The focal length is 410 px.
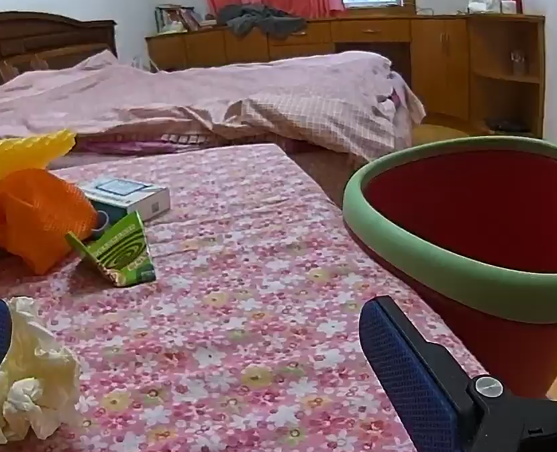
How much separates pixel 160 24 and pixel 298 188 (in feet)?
12.217

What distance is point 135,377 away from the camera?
0.171 m

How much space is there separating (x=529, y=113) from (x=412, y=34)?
3.384ft

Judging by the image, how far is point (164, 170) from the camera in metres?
0.453

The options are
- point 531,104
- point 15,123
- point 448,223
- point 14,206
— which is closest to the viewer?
point 14,206

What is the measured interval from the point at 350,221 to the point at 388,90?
122.4cm

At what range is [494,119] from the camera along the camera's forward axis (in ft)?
7.849

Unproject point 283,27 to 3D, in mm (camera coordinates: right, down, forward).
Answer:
(88, -1513, 2958)

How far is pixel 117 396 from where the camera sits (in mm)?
160

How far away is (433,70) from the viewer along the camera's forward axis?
2.656m

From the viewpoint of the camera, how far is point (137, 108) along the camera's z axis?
3.313 feet

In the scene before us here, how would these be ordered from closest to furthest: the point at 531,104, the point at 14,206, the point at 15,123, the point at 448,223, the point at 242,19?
1. the point at 14,206
2. the point at 448,223
3. the point at 15,123
4. the point at 531,104
5. the point at 242,19

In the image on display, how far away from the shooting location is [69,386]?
0.130 meters

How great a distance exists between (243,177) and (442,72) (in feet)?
8.845

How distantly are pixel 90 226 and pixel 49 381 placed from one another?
0.592 ft

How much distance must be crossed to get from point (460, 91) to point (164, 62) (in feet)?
8.127

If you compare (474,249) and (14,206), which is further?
(474,249)

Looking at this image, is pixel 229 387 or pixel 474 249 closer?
pixel 229 387

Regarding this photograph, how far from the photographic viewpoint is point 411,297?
8.54 inches

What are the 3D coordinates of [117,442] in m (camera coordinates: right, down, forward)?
(-0.057, 0.086, 0.137)

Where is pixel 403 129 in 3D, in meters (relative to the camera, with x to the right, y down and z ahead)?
(0.358, -0.256, 1.106)

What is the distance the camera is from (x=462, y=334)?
22.0cm

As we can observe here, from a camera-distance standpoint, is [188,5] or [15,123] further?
[188,5]
